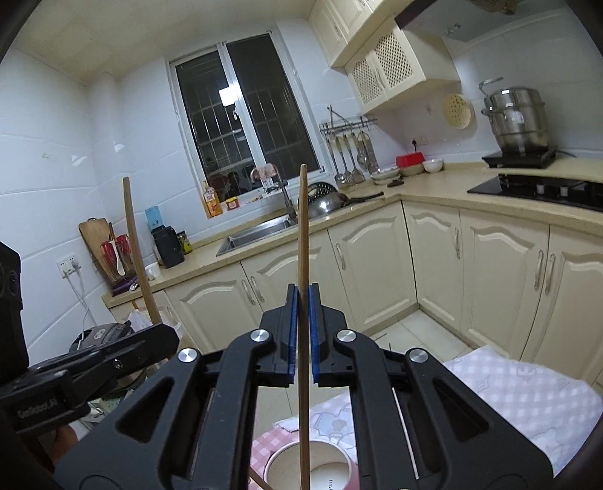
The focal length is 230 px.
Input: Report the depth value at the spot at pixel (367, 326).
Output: 125cm
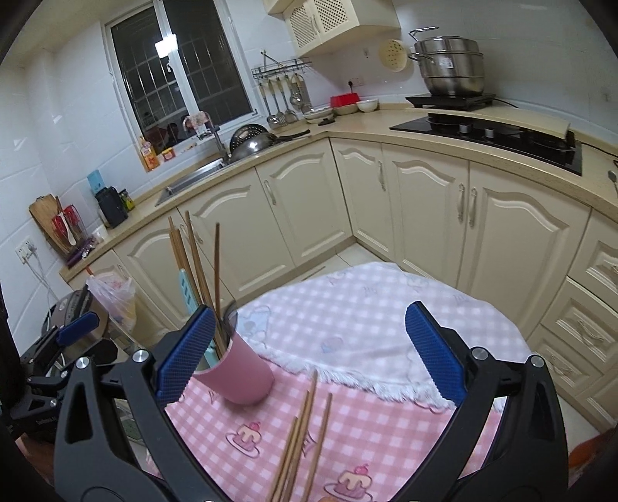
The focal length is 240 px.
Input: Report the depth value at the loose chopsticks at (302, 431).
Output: 21cm
